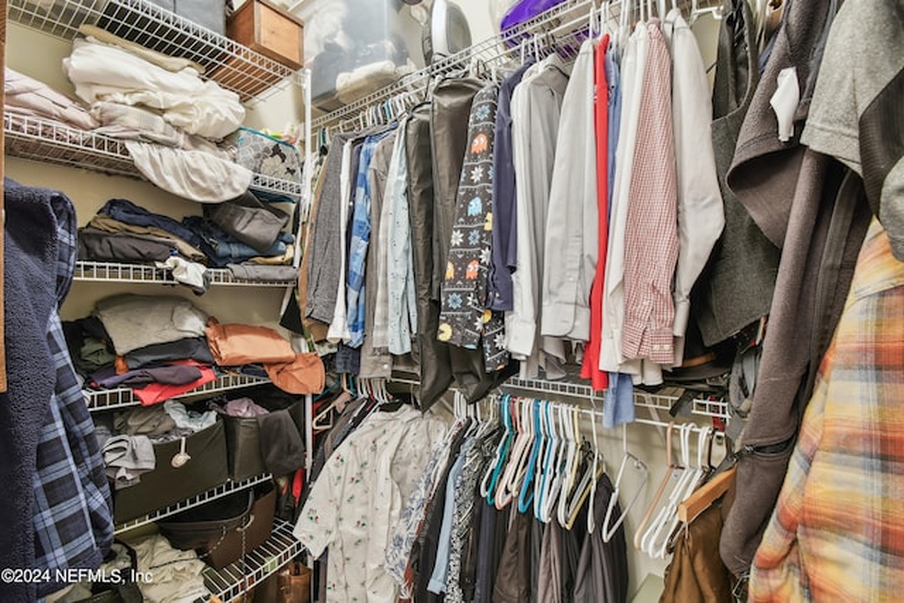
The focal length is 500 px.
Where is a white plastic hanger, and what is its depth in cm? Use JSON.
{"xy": [673, 497], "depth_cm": 108.1}
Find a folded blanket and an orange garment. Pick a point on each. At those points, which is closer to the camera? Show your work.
Folded blanket: at (153, 88), depth: about 133.2 cm
Orange garment: at (246, 343), depth: about 155.3 cm
Depths: 133.2 < 155.3
Closer: folded blanket
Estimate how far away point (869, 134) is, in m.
0.62
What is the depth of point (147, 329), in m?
1.37
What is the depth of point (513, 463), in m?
1.30
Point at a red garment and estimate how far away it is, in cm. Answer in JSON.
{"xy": [603, 221], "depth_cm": 102.9}
